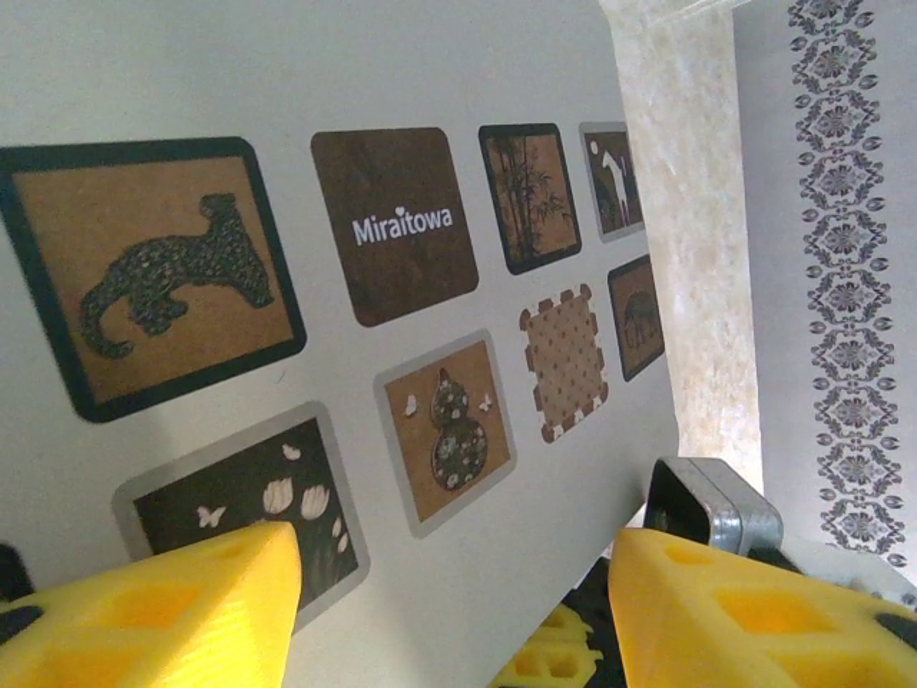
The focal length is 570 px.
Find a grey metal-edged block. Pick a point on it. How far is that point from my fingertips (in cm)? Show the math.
Where the fingertips would meet: at (453, 554), depth ≈ 9.4 cm
Grey metal-edged block: at (712, 505), depth ≈ 16.5 cm
Ahead = object depth - fingertip depth = 16.5 - 9.4 = 7.1 cm
Right of the fingertips ≈ 7.7 cm
Down from the fingertips ≈ 1.2 cm
Straight-line distance = √(ahead² + right² + down²) = √(7.1² + 7.7² + 1.2²) = 10.5 cm
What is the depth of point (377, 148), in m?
0.12
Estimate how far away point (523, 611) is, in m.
0.15
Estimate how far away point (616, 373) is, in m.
0.19
